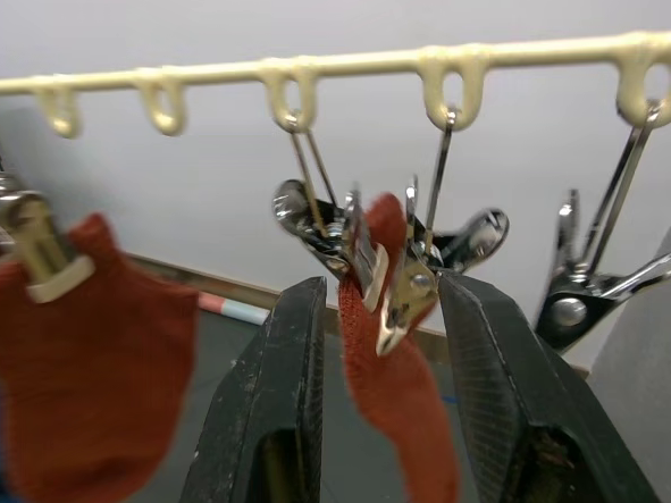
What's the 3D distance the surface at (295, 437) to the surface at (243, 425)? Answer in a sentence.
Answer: The surface at (295, 437) and the surface at (243, 425) sit about 0.3 inches from each other.
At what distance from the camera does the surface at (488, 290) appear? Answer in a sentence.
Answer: From the lens, the surface at (488, 290) is about 3.4 inches away.
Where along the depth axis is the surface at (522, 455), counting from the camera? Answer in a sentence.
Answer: The surface at (522, 455) sits 2.5 inches from the camera.
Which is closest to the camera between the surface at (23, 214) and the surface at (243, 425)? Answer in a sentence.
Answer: In this photo, of the surface at (23, 214) and the surface at (243, 425), the one closer to the camera is the surface at (243, 425).
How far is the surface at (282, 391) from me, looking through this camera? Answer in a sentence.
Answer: The surface at (282, 391) has a depth from the camera of 2.6 inches.
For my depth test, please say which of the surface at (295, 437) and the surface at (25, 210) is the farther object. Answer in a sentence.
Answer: Of the surface at (295, 437) and the surface at (25, 210), the one with the larger depth is the surface at (25, 210).
